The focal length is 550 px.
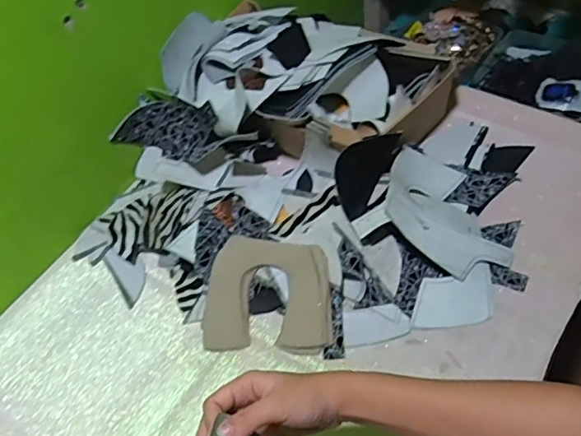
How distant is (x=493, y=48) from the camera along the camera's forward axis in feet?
3.430

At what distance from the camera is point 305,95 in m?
0.706

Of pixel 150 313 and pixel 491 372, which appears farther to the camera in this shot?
pixel 150 313

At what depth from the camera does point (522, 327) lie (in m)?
0.630

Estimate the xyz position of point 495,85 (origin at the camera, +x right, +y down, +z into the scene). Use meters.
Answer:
(0.368, -0.239, 0.985)

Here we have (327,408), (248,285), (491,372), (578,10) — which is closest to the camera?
(327,408)

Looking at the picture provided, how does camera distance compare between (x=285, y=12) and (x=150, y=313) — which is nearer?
(x=150, y=313)

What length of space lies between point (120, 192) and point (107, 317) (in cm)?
19.8

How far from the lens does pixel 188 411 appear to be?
0.617 metres

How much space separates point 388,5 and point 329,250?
92.0 centimetres

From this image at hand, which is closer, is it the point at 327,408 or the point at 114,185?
the point at 327,408

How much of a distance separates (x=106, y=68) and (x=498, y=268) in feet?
1.834

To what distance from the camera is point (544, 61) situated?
100.4 cm

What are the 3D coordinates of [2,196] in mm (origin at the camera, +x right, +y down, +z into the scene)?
(-351, -27, 667)

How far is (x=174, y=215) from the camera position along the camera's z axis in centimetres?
74.9

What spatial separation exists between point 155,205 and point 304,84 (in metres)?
0.267

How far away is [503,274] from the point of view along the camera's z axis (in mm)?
674

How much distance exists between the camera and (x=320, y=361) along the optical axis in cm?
63.5

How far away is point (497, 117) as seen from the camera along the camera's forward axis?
2.646 ft

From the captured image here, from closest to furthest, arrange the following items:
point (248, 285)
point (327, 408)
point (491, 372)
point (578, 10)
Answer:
point (327, 408) → point (491, 372) → point (248, 285) → point (578, 10)

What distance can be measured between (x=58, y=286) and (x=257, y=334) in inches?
11.06

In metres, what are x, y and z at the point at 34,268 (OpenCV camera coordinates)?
(-0.352, 0.070, 0.753)

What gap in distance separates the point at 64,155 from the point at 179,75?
0.196 metres
